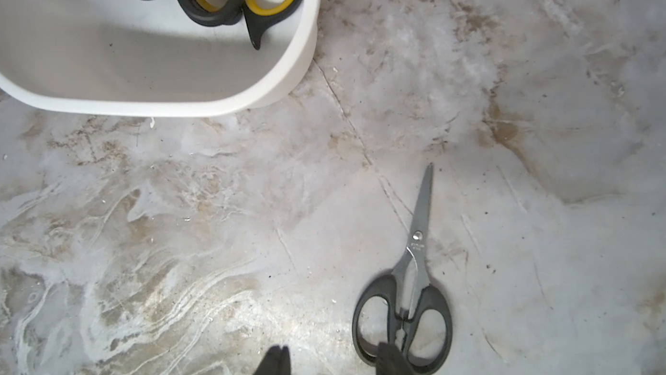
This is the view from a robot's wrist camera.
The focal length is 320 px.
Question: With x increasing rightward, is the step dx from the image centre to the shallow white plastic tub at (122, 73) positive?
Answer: No

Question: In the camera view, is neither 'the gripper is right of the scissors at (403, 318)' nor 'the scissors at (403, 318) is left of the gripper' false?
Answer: No

